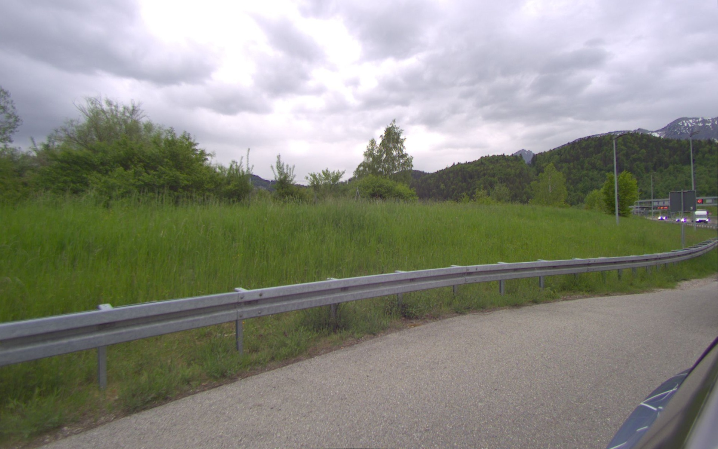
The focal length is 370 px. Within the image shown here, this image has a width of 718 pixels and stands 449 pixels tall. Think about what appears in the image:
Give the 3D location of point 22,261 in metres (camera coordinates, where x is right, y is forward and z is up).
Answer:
(-4.90, 5.49, -0.59)

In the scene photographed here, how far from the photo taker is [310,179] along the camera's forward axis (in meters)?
18.0

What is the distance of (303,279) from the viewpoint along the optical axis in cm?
733

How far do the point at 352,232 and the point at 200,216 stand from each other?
3857 mm

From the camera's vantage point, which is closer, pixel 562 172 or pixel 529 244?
pixel 529 244

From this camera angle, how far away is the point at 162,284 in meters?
5.92

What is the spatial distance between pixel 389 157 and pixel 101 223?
39.5m

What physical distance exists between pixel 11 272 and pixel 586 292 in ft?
33.6

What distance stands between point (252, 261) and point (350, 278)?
2.06 m

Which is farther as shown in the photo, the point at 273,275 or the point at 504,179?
the point at 504,179

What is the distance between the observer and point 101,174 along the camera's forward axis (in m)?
11.4

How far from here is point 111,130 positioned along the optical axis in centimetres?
1288

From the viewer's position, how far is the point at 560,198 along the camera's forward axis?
190ft

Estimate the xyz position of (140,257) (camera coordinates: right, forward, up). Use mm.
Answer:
(-3512, 6103, -588)

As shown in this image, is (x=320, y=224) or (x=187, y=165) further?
(x=187, y=165)

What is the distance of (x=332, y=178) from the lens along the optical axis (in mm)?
19236

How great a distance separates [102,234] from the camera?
21.2 feet

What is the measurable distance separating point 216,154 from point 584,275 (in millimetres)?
15090

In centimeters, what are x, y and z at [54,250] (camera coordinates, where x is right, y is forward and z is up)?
(-469, 581, -46)

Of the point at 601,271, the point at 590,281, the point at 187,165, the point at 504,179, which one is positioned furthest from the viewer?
the point at 504,179

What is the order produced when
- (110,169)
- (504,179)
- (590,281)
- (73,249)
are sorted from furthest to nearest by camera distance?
(504,179)
(110,169)
(590,281)
(73,249)

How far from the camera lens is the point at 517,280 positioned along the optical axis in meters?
7.59

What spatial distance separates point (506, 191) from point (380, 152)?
14.9 metres
